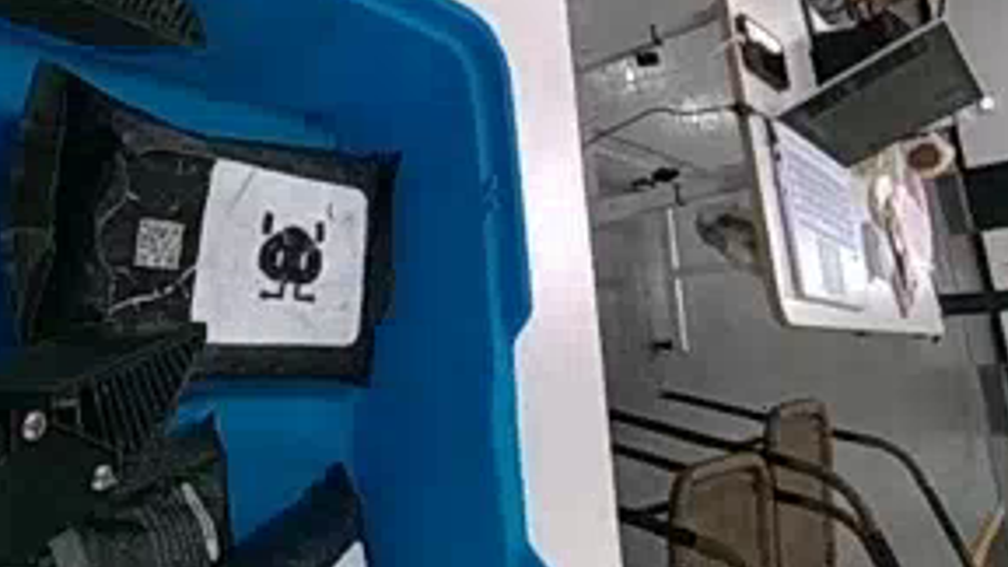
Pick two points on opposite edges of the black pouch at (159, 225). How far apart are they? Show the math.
Physical span ≈ 13.4 cm
Endpoints: (11, 196), (389, 272)
Span in the image = √((389 − 11)² + (272 − 196)²) = 386 px
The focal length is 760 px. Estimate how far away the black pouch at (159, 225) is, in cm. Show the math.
Depth = focal length × physical span ÷ span in the image = 760 × 13.4 ÷ 386 = 26.4 cm
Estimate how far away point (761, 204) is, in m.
0.95
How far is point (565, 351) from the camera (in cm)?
43.9
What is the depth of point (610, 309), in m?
2.00
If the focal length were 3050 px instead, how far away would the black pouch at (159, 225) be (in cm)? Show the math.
Depth = focal length × physical span ÷ span in the image = 3050 × 13.4 ÷ 386 = 105.9 cm
